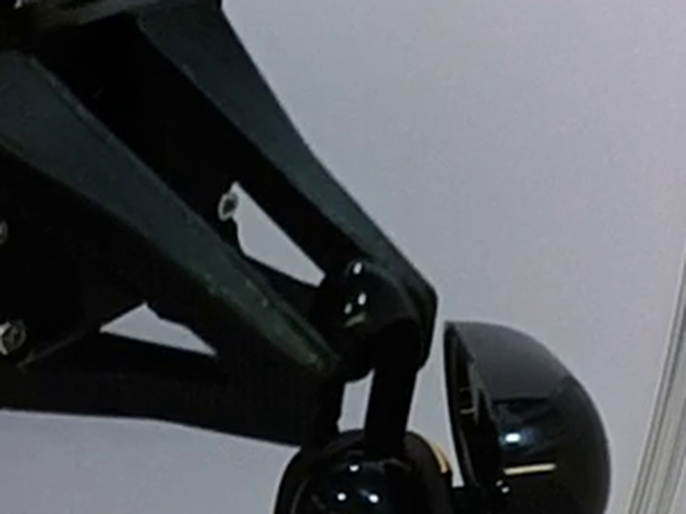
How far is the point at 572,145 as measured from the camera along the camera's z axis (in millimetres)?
628

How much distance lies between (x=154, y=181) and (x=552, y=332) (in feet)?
1.962

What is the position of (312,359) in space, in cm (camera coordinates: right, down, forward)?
(-0.4, 1.3, 10.0)

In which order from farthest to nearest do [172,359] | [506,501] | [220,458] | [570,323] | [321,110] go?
[570,323]
[220,458]
[321,110]
[172,359]
[506,501]

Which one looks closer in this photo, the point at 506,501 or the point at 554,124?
the point at 506,501

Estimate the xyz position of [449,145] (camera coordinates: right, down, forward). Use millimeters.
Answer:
(83, -87, 600)

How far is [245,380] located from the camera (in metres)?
0.105

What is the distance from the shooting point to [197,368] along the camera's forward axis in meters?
0.114

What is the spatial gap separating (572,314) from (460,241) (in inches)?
5.19

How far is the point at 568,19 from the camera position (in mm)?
601

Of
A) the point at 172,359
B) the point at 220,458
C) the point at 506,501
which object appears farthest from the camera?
the point at 220,458

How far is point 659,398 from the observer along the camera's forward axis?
709 mm

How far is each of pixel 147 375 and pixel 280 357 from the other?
29mm

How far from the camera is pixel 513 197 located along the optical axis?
2.047ft

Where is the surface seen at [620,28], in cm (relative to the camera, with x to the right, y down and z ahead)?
(23.5, -19.5, 61.5)

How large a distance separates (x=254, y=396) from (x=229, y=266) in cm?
1.8

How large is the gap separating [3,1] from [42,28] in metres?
0.020

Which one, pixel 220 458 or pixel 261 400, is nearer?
pixel 261 400

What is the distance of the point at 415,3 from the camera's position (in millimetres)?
567

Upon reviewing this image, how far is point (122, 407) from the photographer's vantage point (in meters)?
0.123

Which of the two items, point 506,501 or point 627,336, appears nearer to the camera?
point 506,501

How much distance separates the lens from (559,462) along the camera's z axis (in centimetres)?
9.2

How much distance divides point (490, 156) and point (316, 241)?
0.511 m
